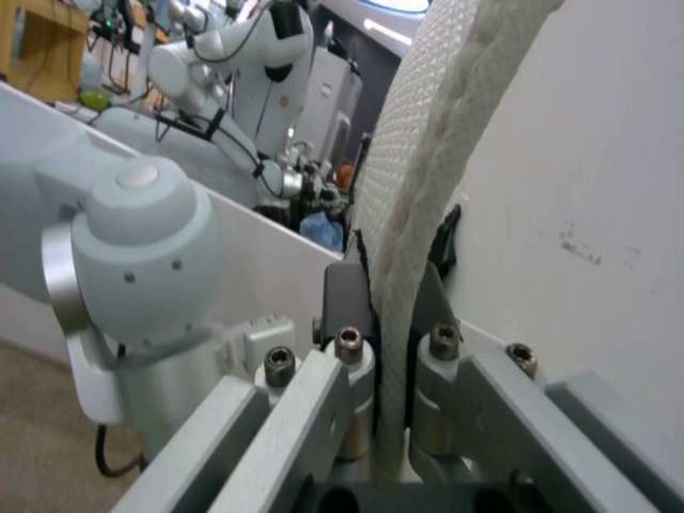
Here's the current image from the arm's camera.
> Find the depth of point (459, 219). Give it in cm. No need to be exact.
Approximately 136cm.
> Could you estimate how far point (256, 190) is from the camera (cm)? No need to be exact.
I'd estimate 121cm.
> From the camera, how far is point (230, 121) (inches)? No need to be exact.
Estimated at 44in.
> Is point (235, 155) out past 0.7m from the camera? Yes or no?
Yes.
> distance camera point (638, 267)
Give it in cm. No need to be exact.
About 68cm from the camera.
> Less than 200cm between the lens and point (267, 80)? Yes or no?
Yes.
